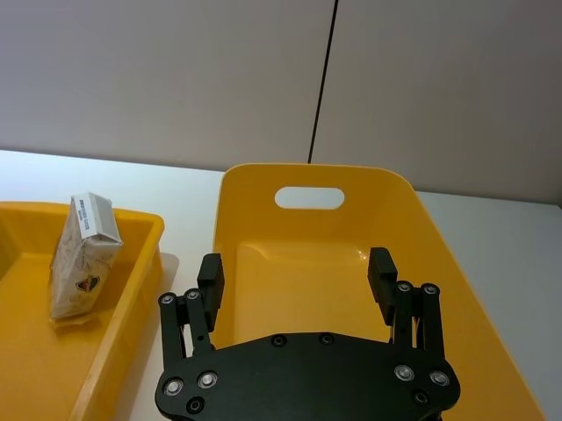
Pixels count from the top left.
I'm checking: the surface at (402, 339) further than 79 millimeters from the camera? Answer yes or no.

Yes

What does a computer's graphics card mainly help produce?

Images on the screen

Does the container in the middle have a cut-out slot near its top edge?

Yes, there is a rounded slot near its top edge.

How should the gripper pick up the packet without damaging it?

Grip it gently around its sides so the packaging isn't crushed or torn.

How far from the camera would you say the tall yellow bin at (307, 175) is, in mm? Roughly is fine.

383

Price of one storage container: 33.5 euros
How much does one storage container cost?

One storage container costs 33.5 euros.

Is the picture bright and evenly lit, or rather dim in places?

Rather dim in places

